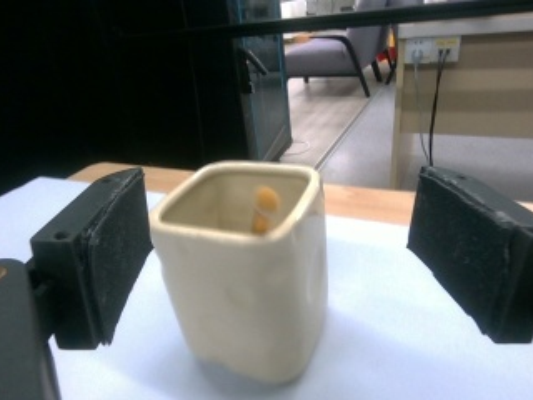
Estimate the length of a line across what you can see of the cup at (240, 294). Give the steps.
Physical span ≈ 12.9 cm
Opposite edges: (235, 161), (243, 373)
Span in pixels = √((243 − 235)² + (373 − 161)²) = 212 px
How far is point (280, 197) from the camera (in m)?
0.229
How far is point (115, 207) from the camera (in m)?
0.083
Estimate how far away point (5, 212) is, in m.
0.467
